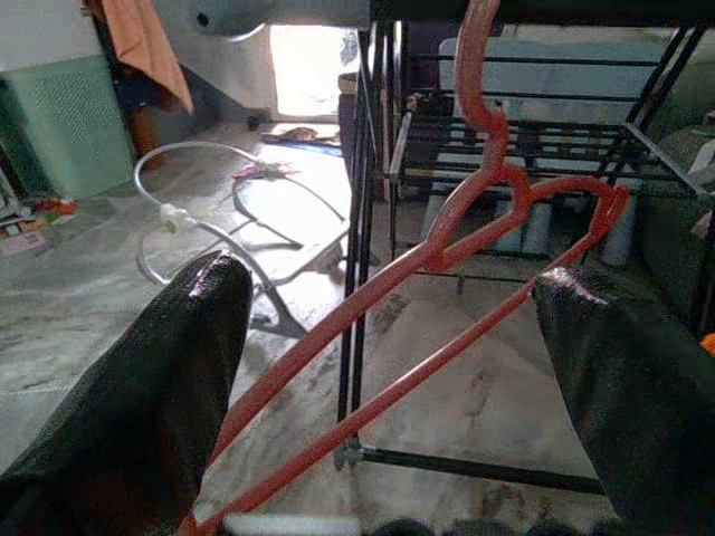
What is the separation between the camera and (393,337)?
3.929 feet

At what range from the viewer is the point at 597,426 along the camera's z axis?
0.08 meters

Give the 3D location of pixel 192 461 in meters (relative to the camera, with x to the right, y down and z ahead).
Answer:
(-0.026, 0.031, 0.070)

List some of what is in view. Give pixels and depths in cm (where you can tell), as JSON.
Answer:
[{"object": "red hanger", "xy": [448, 250]}, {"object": "black drying rack", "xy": [375, 166], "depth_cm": 79.1}]

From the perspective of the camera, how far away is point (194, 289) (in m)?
0.08

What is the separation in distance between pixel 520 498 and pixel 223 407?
94.0 centimetres

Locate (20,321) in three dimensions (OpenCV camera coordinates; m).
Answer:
(-0.926, 0.157, 1.246)

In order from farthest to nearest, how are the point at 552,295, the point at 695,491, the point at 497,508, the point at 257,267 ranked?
1. the point at 257,267
2. the point at 497,508
3. the point at 552,295
4. the point at 695,491

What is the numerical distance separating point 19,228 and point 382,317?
137.8 centimetres

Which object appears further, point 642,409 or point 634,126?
point 634,126

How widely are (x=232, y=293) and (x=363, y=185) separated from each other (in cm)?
70.0

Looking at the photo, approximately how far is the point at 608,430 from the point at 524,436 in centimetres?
99.6

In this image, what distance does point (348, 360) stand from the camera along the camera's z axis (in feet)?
2.73

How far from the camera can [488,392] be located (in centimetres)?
105.3

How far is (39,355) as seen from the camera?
3.739 feet

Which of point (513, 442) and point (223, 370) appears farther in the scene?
point (513, 442)

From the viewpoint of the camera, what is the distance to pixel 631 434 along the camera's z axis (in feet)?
0.23

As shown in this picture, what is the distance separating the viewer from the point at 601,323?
78 mm
